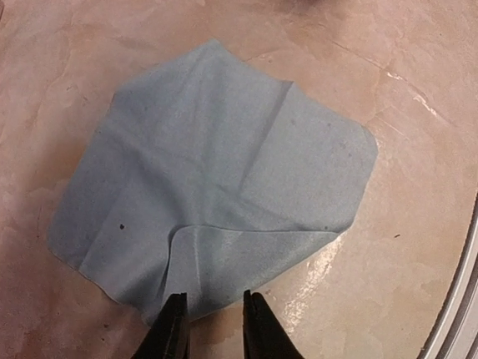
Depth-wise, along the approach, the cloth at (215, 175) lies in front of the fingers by 0.054 meters.
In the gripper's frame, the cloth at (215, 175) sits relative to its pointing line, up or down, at 0.021 meters up.
